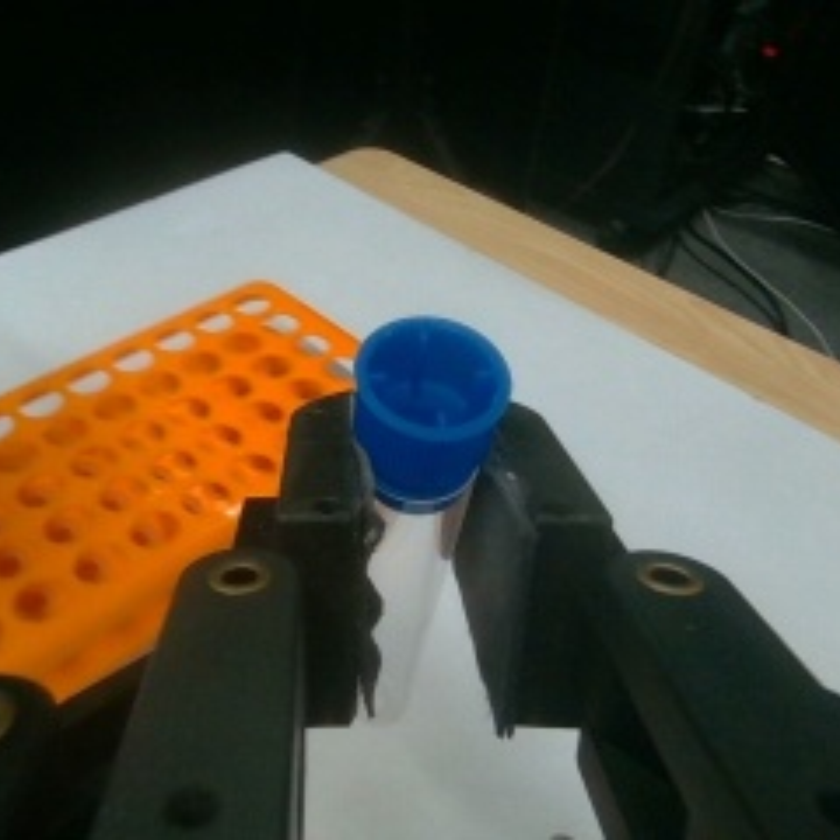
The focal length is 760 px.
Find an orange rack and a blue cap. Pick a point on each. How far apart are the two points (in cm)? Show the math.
Orange rack: at (29, 516), depth ≈ 27.8 cm
Blue cap: at (432, 369), depth ≈ 7.2 cm
Gap in the image plane ≈ 12.7 cm
Depth gap = 27.8 - 7.2 = 20.6 cm
Distance = √(gap in the image plane² + depth gap²) = √(12.7² + 20.6²) = 24.2 cm
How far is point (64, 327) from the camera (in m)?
0.444
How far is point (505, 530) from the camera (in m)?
0.076
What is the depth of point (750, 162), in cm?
188.2
